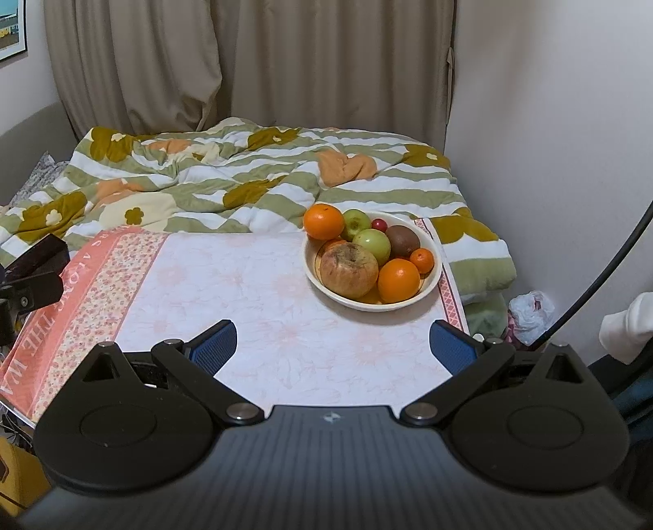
quick q: the big apple @ (348,269) farther from cam than the pink tablecloth @ (229,285)?
nope

How far off is the kiwi @ (402,241) from whoever took this picture?
43.2 cm from the camera.

What distance separates the orange @ (398,279) from the camera?
About 36.4 cm from the camera.

Looking at this photo, what's the depth of the point at (393,340)?
Depth: 35.7 cm.

Estimate the camera's range to the white bowl @ (433,281).
38.3 cm or so.

